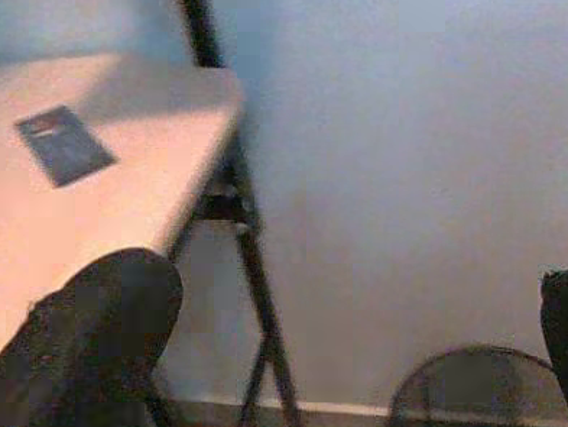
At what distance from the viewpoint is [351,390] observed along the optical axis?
88.6 cm

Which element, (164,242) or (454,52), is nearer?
(164,242)

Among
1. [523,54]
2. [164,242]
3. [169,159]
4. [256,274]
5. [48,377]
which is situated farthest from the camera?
[256,274]

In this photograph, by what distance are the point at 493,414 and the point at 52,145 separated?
0.712 metres

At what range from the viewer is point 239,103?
0.490 meters

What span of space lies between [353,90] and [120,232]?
0.309 meters

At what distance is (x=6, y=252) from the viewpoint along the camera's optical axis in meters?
0.365

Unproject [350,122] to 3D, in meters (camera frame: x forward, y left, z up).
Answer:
(0.611, -0.069, 0.093)

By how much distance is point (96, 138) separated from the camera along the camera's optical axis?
46.5 centimetres

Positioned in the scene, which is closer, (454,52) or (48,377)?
(48,377)

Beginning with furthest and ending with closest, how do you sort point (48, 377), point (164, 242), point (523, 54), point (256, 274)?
point (256, 274) → point (523, 54) → point (164, 242) → point (48, 377)

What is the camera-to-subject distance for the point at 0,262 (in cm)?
35.8

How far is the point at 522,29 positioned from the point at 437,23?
0.075 m

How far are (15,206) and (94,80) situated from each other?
0.603 ft

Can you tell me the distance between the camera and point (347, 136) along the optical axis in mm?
622

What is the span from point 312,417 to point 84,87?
61.2 cm

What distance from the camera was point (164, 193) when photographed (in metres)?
0.396

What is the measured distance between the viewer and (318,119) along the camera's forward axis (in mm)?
615

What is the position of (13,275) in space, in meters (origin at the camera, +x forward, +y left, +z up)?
(0.346, 0.155, -0.036)

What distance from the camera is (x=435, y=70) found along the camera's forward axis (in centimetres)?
56.2

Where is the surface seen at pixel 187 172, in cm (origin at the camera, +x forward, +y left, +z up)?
(41.2, 6.6, 2.7)

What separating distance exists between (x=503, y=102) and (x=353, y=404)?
1.756ft

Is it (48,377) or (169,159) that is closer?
(48,377)
